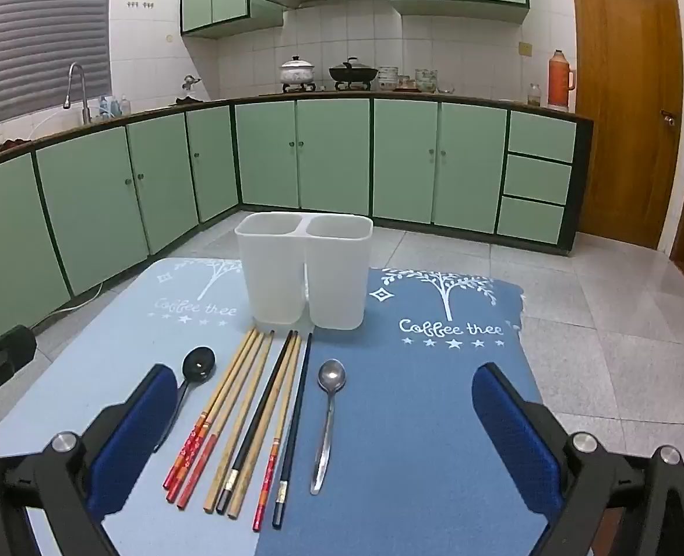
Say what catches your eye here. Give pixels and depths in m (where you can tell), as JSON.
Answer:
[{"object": "white two-compartment holder", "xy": [303, 271], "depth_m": 0.404}, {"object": "wooden door", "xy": [626, 102]}, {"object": "metal spoon", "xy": [328, 412], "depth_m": 0.315}, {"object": "darker blue mat", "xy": [412, 440], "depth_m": 0.287}]

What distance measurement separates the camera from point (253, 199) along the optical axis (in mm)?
2330

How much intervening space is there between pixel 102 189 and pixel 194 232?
2.437 ft

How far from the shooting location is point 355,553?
0.645 feet

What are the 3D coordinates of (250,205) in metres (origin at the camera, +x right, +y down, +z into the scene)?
(-0.628, -0.497, 2.362)

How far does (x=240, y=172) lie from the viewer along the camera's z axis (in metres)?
2.26

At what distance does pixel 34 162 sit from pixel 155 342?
125.3 centimetres

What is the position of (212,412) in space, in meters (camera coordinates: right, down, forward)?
(-0.121, 0.128, 0.305)

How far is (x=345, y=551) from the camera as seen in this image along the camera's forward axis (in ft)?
0.65

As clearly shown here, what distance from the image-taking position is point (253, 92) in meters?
2.48

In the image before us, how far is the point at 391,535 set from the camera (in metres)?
0.21

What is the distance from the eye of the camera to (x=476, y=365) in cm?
36.6

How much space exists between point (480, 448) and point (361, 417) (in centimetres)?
11.4

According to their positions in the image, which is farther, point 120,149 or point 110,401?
point 120,149

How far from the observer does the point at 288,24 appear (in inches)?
83.63

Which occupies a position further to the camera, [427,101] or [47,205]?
[427,101]

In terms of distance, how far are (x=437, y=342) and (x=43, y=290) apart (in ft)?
5.07

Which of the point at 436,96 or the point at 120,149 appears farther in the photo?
the point at 436,96
